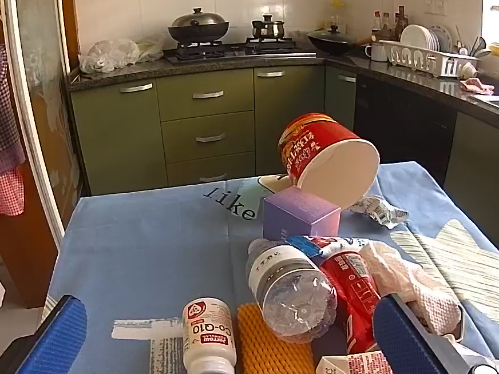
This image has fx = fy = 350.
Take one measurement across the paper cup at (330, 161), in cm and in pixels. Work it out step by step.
Physical span ~ 15.3 cm
Endpoints: (283, 132), (369, 186)
Span in pixels = sqrt((369 - 283)**2 + (186 - 132)**2) = 102 px
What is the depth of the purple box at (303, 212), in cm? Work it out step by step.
Physical span ~ 9.4 cm
Endpoints: (262, 214), (340, 211)
Span in pixels = sqrt((340 - 262)**2 + (214 - 211)**2) = 78 px
Depth = focal length * physical span / span in pixels = 350 * 9.4 / 78 = 42.2 cm
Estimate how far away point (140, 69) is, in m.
1.533
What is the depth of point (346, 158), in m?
0.456
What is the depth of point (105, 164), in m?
1.643
